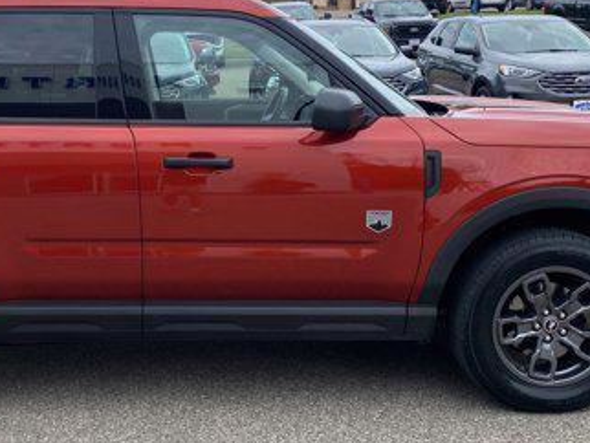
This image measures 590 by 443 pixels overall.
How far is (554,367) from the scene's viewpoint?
4225 millimetres

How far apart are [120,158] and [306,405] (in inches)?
54.2

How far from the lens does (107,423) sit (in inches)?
157

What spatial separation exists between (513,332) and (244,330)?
1.15m

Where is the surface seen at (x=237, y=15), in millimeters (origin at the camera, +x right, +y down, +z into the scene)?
(-244, -878, 3985)

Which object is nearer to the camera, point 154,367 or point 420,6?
point 154,367

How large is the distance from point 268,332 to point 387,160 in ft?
2.86

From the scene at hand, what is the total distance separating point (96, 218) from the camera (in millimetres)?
3808

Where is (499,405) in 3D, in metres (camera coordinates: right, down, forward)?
(0.87, 0.78, 4.27)

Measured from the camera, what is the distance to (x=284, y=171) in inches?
151

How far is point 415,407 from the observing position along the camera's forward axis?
424cm

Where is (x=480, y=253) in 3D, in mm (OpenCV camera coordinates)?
(780, 131, 4157)

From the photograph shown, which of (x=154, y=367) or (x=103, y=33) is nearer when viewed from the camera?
(x=103, y=33)

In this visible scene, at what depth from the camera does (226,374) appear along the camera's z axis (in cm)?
457

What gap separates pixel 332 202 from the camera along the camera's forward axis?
388cm

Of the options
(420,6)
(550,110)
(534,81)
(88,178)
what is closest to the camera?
(88,178)

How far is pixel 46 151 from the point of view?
3735mm

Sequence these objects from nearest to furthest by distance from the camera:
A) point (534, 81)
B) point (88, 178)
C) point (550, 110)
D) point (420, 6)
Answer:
point (88, 178), point (550, 110), point (534, 81), point (420, 6)

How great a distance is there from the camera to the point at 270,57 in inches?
158

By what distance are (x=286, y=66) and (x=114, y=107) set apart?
0.75 m

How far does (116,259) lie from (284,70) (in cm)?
106

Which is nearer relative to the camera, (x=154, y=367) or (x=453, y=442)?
(x=453, y=442)

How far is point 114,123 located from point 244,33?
69 centimetres
